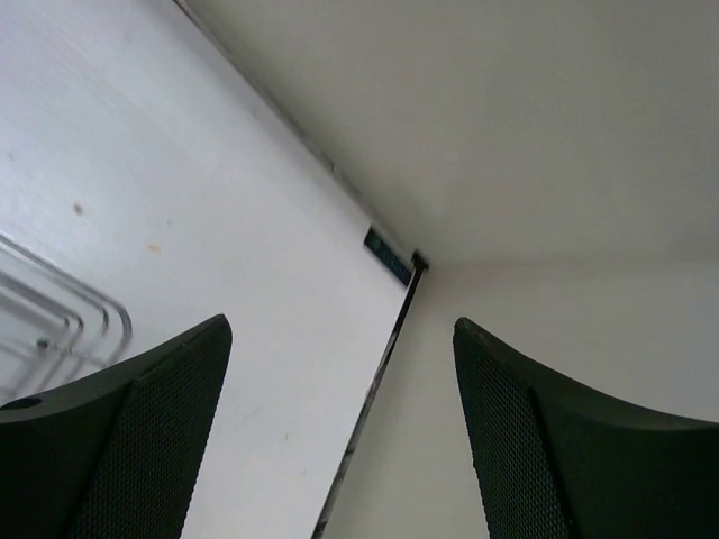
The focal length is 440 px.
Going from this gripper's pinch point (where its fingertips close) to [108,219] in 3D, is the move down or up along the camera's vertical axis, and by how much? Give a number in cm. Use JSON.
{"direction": "up", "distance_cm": 6.4}

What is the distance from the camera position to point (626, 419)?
65 mm

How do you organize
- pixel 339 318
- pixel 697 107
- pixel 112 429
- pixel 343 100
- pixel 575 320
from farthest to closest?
1. pixel 339 318
2. pixel 575 320
3. pixel 343 100
4. pixel 697 107
5. pixel 112 429

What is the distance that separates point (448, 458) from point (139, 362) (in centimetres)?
47.1

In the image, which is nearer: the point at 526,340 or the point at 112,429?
the point at 112,429

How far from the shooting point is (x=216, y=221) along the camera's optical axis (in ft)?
1.44

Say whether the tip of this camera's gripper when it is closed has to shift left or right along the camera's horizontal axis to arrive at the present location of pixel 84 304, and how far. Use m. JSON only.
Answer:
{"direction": "left", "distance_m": 0.217}

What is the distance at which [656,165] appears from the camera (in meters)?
0.38

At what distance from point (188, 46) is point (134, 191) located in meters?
0.16

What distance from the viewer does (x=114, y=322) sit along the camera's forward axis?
1.207ft

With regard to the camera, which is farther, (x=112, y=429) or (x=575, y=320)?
(x=575, y=320)

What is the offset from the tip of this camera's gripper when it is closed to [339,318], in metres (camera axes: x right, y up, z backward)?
(-0.019, -0.036, -0.402)

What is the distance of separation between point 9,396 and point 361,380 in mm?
366

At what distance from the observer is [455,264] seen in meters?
0.65

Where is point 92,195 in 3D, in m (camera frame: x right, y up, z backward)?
(-0.221, 0.066, -0.361)

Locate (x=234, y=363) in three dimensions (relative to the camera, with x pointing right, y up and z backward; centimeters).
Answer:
(-12.7, -8.8, -44.6)

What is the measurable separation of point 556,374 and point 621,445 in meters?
0.04

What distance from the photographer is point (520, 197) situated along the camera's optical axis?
0.48 metres

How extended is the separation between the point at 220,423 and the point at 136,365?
1.208 feet

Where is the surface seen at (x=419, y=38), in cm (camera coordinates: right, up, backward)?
(5.0, 19.9, -36.6)

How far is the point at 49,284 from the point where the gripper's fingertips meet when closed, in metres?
0.30

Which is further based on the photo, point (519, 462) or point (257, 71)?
point (257, 71)

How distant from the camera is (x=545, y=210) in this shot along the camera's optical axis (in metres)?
0.48

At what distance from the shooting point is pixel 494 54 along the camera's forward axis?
35.3cm

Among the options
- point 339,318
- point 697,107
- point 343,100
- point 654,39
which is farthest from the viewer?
point 339,318

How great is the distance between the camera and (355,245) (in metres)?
0.58

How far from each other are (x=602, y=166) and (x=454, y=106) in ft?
0.49
